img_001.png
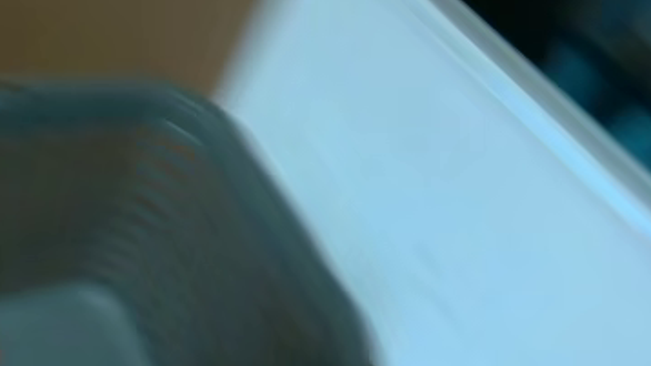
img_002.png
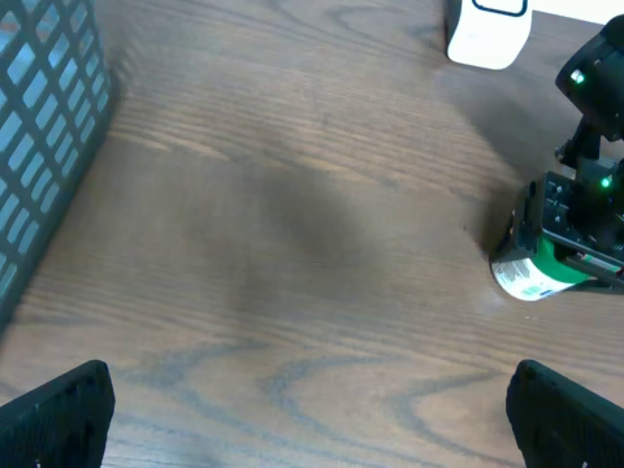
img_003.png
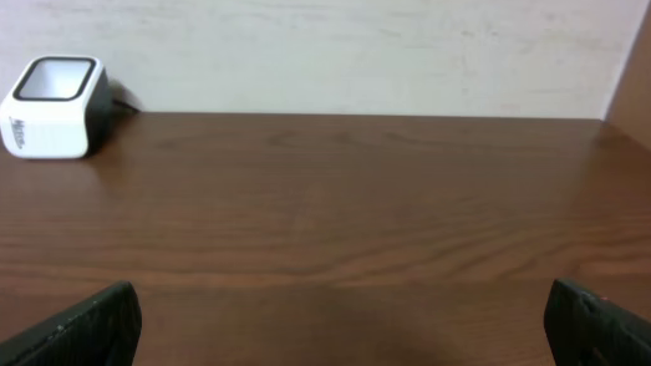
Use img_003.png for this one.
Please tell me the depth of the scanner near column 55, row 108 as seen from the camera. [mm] 436
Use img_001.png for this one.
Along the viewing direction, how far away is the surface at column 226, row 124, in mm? 476
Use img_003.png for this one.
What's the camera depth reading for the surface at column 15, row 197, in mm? 395
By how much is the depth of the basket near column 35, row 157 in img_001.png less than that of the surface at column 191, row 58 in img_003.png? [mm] 121
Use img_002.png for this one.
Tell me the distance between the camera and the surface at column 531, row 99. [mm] 540
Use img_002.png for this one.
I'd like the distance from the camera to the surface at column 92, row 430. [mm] 91
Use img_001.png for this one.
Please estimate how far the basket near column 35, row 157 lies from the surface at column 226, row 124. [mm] 149
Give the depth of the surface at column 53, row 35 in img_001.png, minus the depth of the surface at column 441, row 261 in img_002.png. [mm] 114
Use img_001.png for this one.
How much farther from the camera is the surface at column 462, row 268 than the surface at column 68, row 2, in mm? 129
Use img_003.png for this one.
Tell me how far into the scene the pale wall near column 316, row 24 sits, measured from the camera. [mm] 530
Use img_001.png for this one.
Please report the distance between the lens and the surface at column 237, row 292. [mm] 465
